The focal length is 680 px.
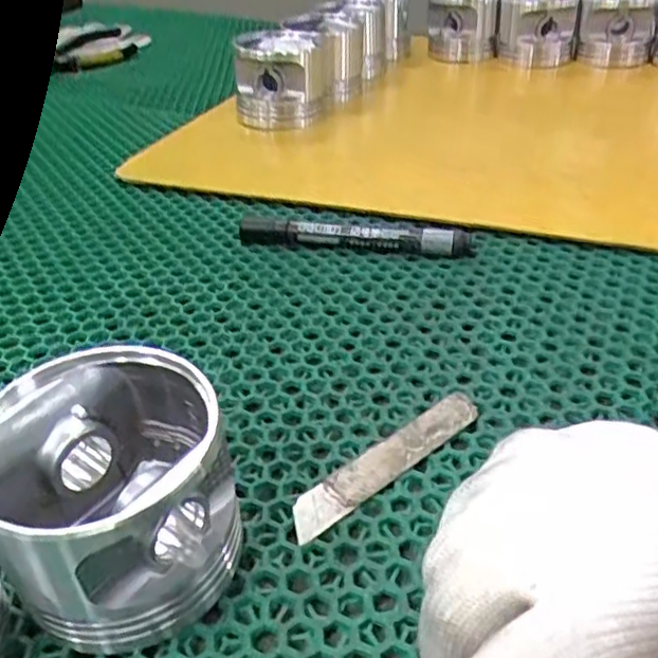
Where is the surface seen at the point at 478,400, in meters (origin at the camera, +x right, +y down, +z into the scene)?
(0.069, 0.033, 0.315)

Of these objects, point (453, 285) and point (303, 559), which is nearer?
point (303, 559)

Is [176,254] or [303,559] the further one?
[176,254]

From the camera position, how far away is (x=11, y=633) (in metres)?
0.229

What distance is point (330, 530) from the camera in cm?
26.3

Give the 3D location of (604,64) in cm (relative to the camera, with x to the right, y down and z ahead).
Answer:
(29.3, -28.2, 72.6)

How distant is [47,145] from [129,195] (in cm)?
12.9

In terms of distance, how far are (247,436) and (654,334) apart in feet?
0.698

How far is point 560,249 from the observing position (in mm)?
414

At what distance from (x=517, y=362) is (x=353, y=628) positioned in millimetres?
159

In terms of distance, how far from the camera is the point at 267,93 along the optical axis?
580 millimetres

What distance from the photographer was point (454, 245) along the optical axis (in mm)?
404

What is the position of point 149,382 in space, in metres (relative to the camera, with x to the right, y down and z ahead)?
(-0.066, 0.020, 0.252)

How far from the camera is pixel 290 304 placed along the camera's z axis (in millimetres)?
381

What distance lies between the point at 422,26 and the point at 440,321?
1.747ft

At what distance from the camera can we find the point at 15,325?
1.232 feet

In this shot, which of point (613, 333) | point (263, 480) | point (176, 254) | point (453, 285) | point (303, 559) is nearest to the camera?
point (303, 559)

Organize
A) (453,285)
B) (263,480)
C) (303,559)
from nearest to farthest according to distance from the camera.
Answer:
(303,559)
(263,480)
(453,285)

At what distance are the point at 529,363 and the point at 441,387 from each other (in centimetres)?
4.7

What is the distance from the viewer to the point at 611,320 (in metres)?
0.358

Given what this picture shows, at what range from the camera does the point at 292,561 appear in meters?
0.250

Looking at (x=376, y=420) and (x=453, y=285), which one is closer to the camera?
(x=376, y=420)

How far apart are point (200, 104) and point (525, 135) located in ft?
1.232
